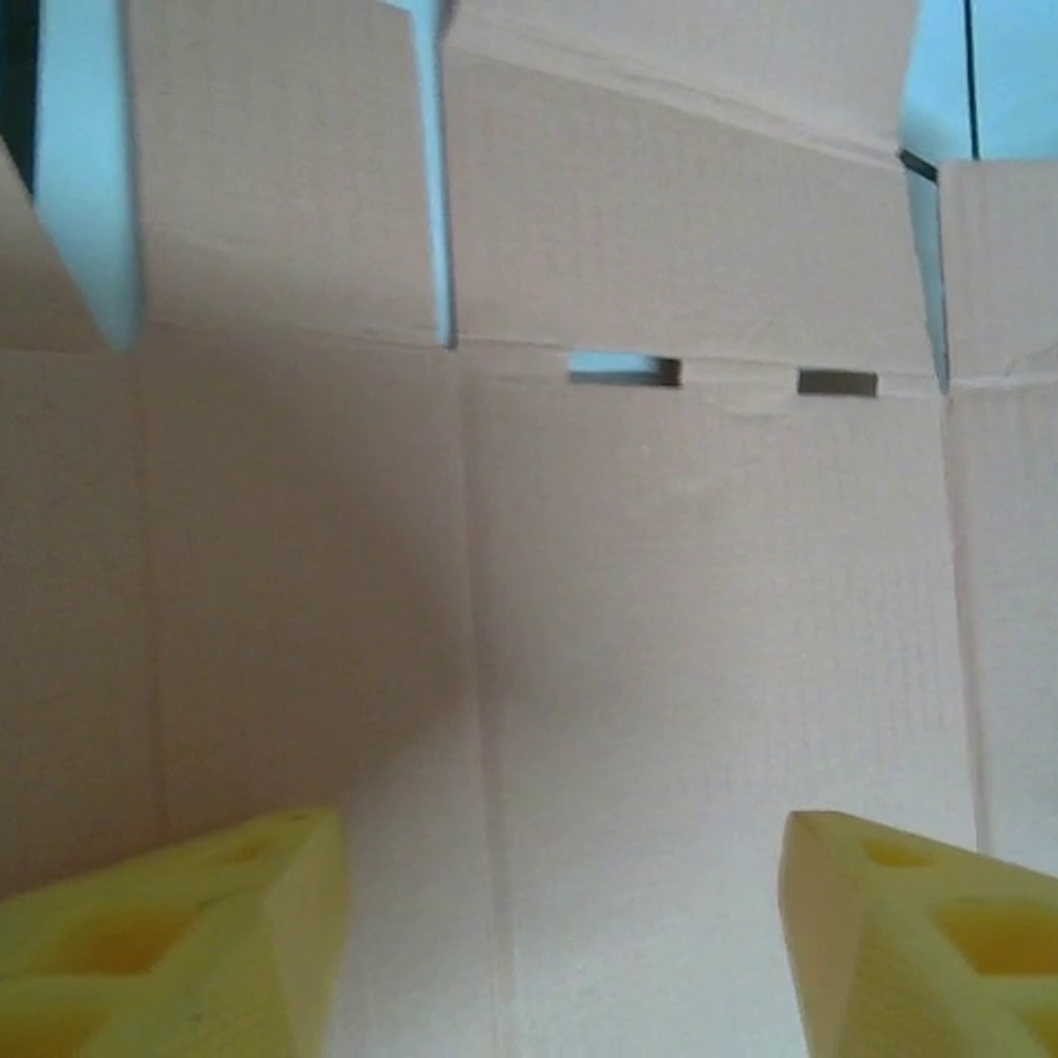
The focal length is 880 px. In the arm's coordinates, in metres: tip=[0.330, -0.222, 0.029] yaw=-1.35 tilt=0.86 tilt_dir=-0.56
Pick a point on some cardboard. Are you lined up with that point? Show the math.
Cardboard: at (296, 552)
Going straight down, the gripper lands at: (451, 817)
Gap right in the image ~ -0.021 m
Gap up in the image ~ 0.032 m
Image right, in the arm's axes = (cos(yaw), sin(yaw)) = (cos(-1.35), sin(-1.35)) = (0.219, -0.976)
Image up, in the arm's axes = (-sin(yaw), cos(yaw)) = (0.976, 0.219)
Move = gap right * image right + gap up * image up = -0.021 * (0.219, -0.976) + 0.032 * (0.976, 0.219) = (0.027, 0.028) m
New position = tip + move = (0.330, -0.222) + (0.027, 0.028) = (0.357, -0.194) m
Distance to move = sqrt(0.027**2 + 0.028**2) = 0.039 m
Lined up (within 0.02 m)? 0.039 >= 0.02, so no
